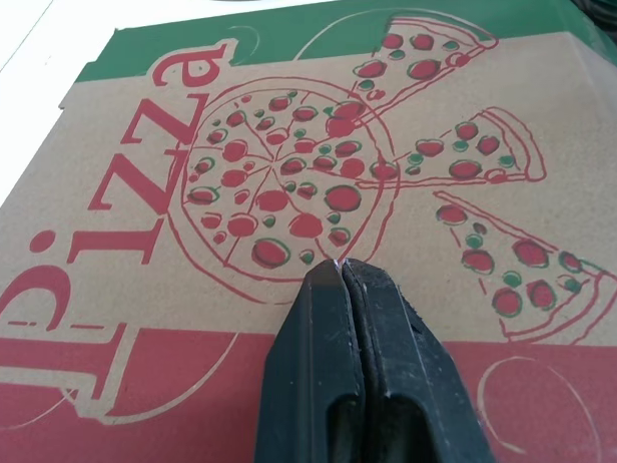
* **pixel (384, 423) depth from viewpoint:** 2.4 in
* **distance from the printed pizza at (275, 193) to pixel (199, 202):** 1.0 in
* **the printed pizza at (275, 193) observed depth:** 5.1 in
